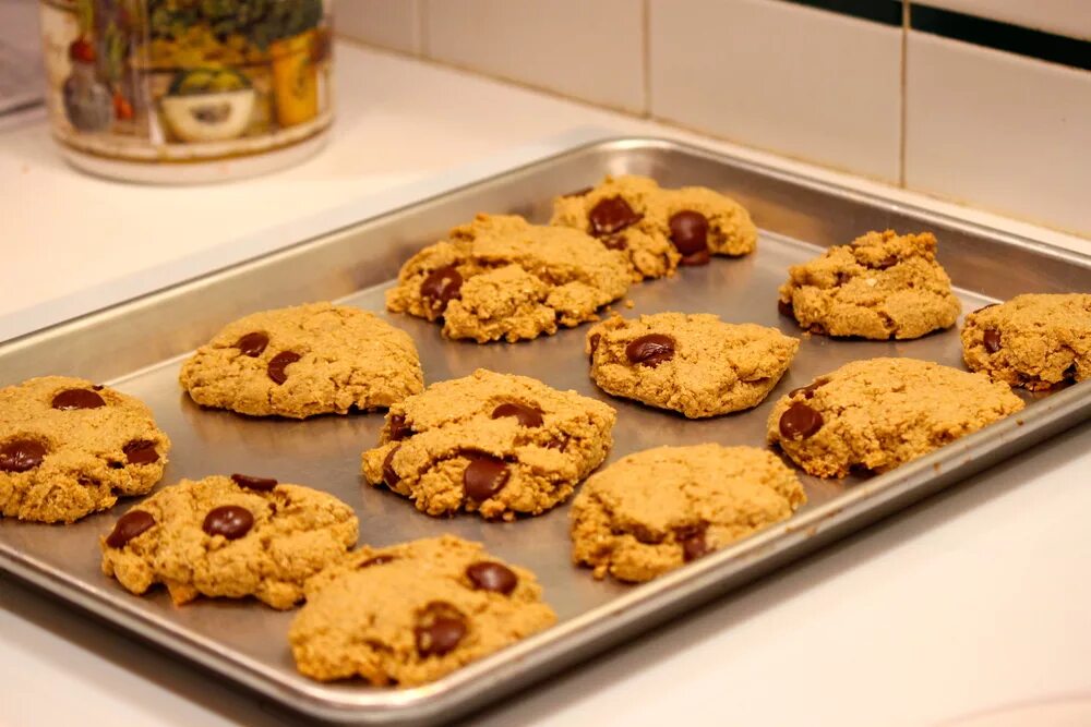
Estimate the camera's range to the cookie at [412, 612]. Answer in a sentence. I'd say 66.6 cm.
Estimate the camera's range to point [501, 578]. Answer in a sentence. I'd say 68.8 cm.
Estimate the camera's range to point [904, 419]. Answer in a sentence. I'd say 77.0 cm.
Estimate the camera's range to point [854, 568]. Answer in a sentence. I'd say 73.1 cm.
Estimate the camera's range to point [500, 600]. Answer in a sentence. I'd say 68.2 cm.
Please estimate how far point [904, 419] lies from the cookie at [412, 612]. Tell me briefly. Approximately 18.9 cm.
